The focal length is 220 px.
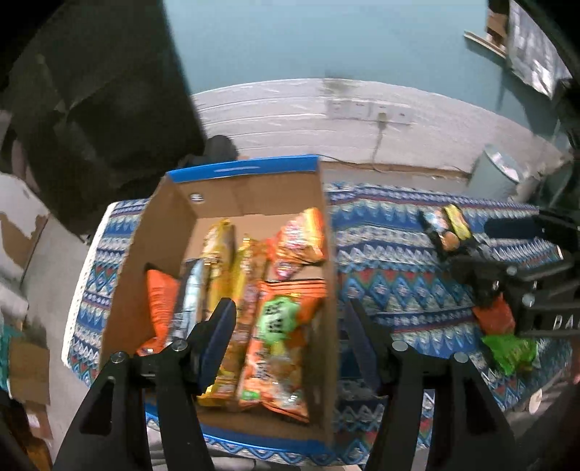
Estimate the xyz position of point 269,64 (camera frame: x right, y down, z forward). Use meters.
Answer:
(-0.067, -0.612, 0.576)

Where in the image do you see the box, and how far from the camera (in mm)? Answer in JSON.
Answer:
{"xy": [181, 232], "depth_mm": 329}

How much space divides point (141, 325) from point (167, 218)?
156mm

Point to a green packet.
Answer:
(511, 350)

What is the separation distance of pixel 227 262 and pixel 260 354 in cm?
12.4

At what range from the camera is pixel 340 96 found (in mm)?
661

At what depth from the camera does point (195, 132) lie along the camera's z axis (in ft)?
2.437

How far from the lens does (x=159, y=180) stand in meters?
0.598

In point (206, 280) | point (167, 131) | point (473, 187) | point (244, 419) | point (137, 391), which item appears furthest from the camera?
point (473, 187)

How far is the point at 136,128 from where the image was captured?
44.1 cm

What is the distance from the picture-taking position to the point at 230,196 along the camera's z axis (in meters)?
0.328

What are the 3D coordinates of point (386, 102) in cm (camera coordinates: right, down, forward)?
(36.5, -52.9, 65.1)

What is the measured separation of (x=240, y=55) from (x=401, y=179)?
83.6 centimetres

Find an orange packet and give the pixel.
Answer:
(495, 319)

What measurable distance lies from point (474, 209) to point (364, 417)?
15.89 inches

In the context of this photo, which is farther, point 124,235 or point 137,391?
point 124,235

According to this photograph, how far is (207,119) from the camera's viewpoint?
76.3 centimetres

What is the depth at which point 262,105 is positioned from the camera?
0.720 m

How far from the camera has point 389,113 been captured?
686mm

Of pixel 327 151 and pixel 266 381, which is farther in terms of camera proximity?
pixel 327 151
